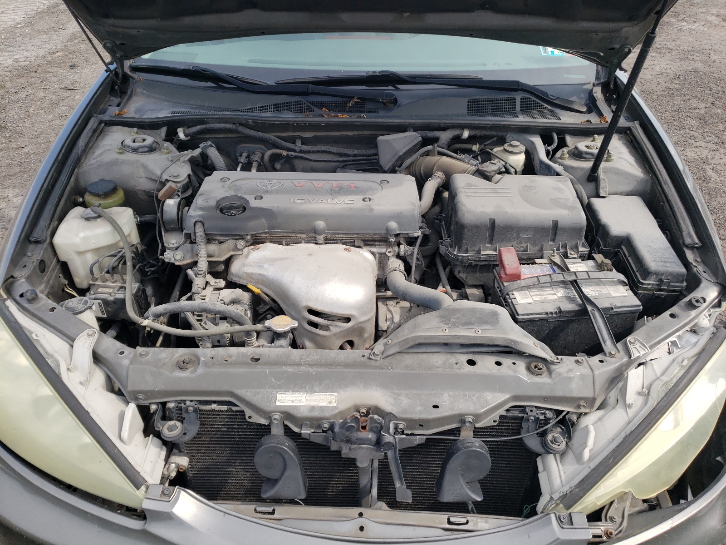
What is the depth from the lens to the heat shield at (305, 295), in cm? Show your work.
Opposite edges: (227, 277), (375, 277)
Physical size across the line of sight ≈ 32.7 cm
Apparent size = 375 - 227 = 148 px
Focal length ≈ 550 px
Distance from the camera = focal length × physical size / apparent size = 550 × 32.7 / 148 = 121.5 cm
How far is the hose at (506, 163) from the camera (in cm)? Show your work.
Opposite edges: (489, 149), (514, 174)
Physical size across the line of sight ≈ 9.0 cm
Apparent size = √((514 - 489)² + (174 - 149)²) = 35 px
Distance from the camera = focal length × physical size / apparent size = 550 × 9.0 / 35 = 141.4 cm
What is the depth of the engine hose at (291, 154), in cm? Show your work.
Opposite edges: (262, 158), (375, 158)
Physical size across the line of sight ≈ 30.0 cm
Apparent size = 375 - 262 = 113 px
Distance from the camera = focal length × physical size / apparent size = 550 × 30.0 / 113 = 146.0 cm
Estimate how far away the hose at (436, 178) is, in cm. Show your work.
Opposite edges: (420, 212), (476, 168)
Physical size across the line of sight ≈ 17.2 cm
Apparent size = √((476 - 420)² + (212 - 168)²) = 71 px
Distance from the camera = focal length × physical size / apparent size = 550 × 17.2 / 71 = 133.2 cm
